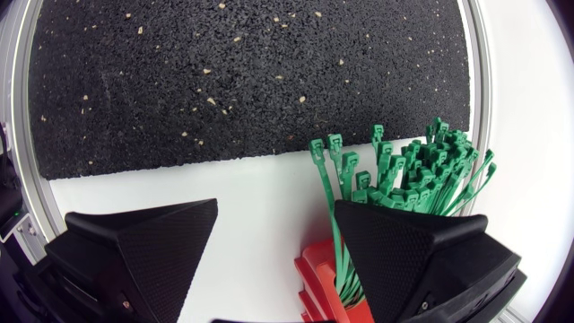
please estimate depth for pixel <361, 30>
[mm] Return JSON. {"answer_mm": 144}
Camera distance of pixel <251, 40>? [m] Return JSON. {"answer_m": 0.124}
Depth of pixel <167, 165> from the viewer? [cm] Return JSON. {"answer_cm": 12.9}
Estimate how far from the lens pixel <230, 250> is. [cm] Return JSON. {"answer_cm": 17.1}
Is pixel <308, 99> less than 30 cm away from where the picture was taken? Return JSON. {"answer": true}
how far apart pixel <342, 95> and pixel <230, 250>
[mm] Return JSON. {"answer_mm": 169}
